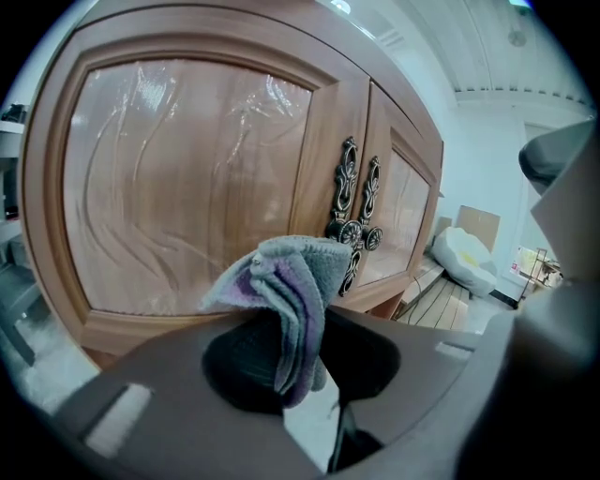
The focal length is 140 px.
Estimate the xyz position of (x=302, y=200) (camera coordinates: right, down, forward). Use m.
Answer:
(0.001, -0.026, 0.097)

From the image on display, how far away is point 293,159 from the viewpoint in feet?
0.290

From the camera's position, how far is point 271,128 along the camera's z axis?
0.247 ft

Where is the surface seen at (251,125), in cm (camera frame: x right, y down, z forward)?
(-2.9, -6.8, 7.0)

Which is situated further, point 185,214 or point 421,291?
point 421,291

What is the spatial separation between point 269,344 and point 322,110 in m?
0.159

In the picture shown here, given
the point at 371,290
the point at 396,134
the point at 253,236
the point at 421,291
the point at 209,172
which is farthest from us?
the point at 421,291

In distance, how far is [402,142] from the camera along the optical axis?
0.421ft

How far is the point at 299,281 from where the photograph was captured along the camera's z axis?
0.254 feet

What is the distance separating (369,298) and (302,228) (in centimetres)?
17.4

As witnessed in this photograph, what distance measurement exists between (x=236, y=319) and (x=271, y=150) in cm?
10.2

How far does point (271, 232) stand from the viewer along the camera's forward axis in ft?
0.319

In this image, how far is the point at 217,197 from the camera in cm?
7.5

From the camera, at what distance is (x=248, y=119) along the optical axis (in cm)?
6.8

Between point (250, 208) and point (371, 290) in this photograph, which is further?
point (371, 290)

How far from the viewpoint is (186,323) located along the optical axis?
0.090 metres

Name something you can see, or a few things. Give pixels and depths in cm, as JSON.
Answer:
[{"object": "cloth", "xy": [287, 301], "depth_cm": 7.8}, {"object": "handles", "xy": [353, 232], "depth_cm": 9.6}]

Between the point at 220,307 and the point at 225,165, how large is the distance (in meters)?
0.113
